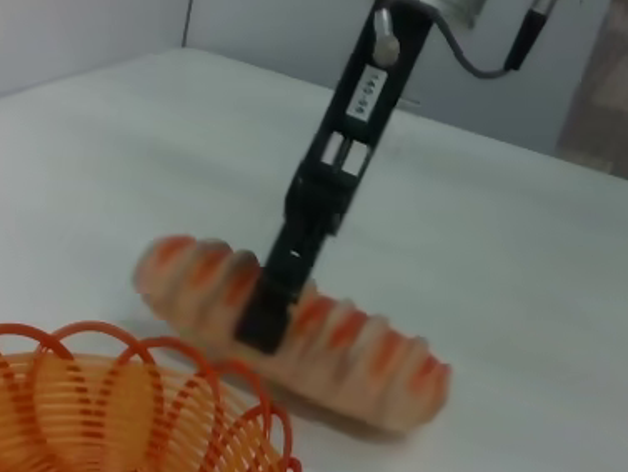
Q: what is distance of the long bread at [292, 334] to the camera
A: Approx. 40.6 centimetres.
